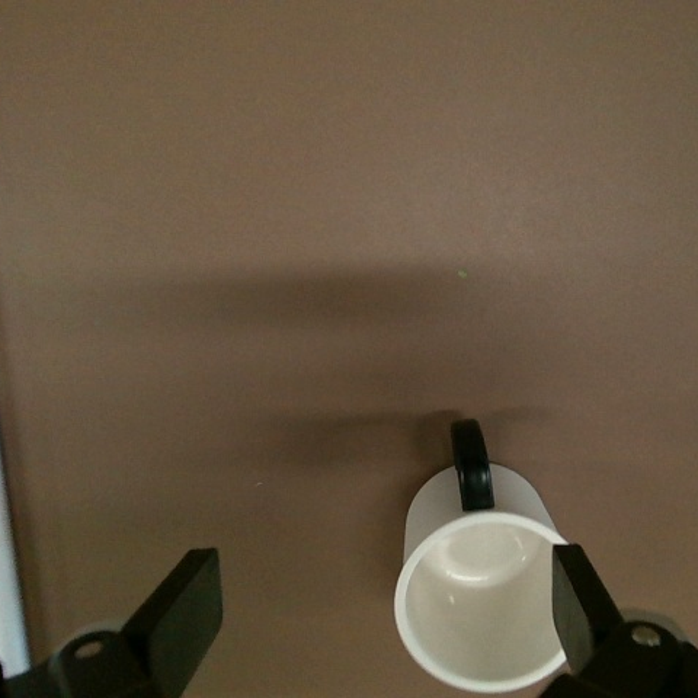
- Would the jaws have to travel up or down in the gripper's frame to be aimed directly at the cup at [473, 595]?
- Shift down.
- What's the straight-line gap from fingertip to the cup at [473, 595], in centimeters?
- Looks like 21.2 centimeters.
